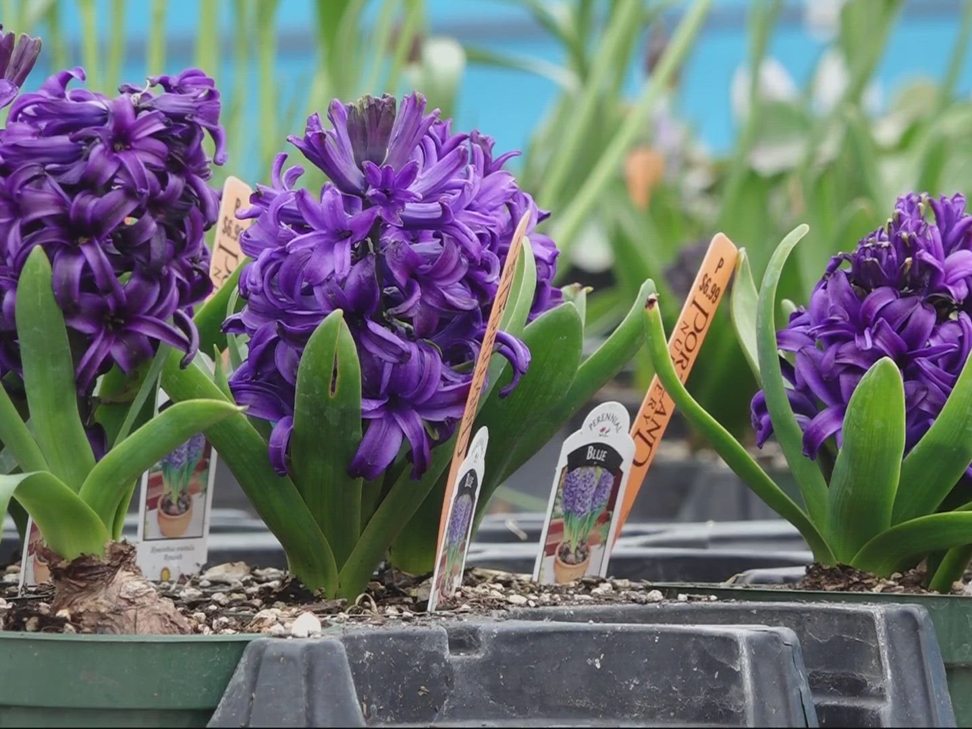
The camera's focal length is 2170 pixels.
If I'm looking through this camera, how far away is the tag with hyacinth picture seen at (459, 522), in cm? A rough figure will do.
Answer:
60
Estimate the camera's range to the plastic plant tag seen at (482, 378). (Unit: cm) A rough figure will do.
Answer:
58
